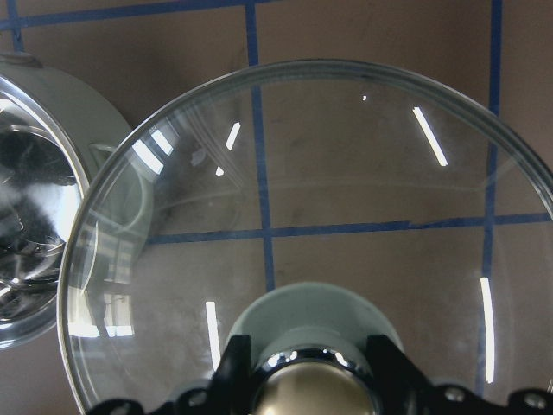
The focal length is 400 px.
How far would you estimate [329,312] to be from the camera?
14.7 cm

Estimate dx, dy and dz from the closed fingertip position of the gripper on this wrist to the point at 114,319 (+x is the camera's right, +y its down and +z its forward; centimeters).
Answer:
(-9.9, 0.0, 5.0)

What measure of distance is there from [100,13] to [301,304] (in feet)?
1.255

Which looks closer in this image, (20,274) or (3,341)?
(3,341)

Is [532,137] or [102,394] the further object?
[532,137]

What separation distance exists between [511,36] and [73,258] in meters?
0.414

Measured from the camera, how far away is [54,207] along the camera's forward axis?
407mm

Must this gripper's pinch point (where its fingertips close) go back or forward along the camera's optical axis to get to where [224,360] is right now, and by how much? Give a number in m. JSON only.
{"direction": "back", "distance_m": 0.027}

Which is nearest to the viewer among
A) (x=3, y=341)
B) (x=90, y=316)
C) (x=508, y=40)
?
(x=90, y=316)

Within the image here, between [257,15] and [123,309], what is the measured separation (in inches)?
11.88

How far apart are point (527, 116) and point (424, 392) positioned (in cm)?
37.6

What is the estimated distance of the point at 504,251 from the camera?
0.399 metres

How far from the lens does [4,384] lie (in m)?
0.492

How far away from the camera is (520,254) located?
1.306 ft

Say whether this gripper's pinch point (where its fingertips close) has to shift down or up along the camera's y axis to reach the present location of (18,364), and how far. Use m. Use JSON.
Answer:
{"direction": "down", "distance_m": 0.135}

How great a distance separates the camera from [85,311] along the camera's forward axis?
196mm

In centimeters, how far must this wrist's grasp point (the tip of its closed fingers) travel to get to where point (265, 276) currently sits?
21.4

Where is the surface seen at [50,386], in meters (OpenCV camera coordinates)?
(-0.285, 0.224, 0.489)

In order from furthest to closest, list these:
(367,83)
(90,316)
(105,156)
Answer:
1. (105,156)
2. (90,316)
3. (367,83)

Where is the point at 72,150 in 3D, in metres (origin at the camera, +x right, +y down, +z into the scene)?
(-0.149, -0.038, 0.283)

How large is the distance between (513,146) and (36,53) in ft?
1.446

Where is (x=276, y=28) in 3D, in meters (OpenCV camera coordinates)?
(-0.006, -0.172, 0.388)

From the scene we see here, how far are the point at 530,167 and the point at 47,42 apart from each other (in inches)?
17.33

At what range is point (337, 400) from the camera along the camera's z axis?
0.119 m

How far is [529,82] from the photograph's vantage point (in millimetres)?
387

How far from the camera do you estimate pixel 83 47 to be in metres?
0.402
